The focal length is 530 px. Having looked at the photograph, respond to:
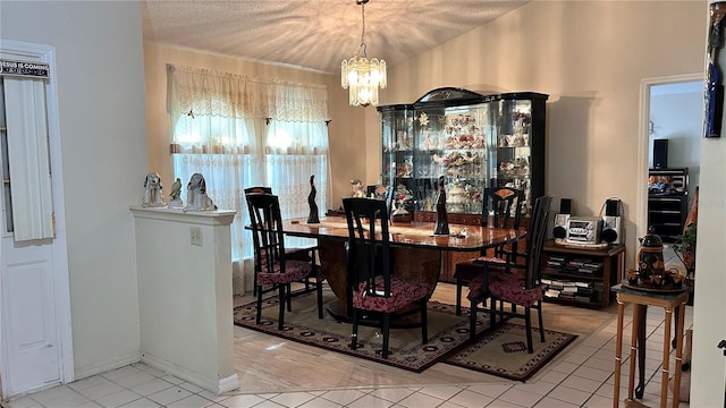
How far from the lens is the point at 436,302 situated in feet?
16.6

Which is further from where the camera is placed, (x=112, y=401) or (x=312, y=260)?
(x=312, y=260)

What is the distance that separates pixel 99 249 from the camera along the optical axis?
11.2ft

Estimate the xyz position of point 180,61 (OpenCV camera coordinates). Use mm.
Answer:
(-1662, -1299, 4820)

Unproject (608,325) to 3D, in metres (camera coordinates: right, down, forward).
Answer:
(2.00, 0.99, 4.30)

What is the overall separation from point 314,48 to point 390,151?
1.50 metres

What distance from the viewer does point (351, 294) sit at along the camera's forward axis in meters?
4.36

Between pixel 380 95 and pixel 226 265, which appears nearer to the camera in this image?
pixel 226 265

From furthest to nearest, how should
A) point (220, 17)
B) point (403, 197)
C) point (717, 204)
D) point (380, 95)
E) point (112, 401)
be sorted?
point (380, 95)
point (403, 197)
point (220, 17)
point (112, 401)
point (717, 204)

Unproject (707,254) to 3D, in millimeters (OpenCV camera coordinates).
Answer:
(1396, 205, 2141)

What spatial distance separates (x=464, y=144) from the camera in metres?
5.73

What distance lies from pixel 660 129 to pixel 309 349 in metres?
7.77

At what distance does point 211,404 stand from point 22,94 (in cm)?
206

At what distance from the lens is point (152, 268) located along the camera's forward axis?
3.50 metres

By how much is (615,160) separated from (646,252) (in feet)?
9.29

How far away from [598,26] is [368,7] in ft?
7.33

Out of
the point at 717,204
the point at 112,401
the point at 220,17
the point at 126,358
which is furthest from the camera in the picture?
the point at 220,17

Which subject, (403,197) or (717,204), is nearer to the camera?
(717,204)

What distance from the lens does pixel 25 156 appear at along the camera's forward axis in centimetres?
303

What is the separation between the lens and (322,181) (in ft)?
20.4

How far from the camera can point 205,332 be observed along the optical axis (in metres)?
3.17

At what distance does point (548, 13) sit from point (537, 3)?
0.54 feet

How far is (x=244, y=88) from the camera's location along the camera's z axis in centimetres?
526
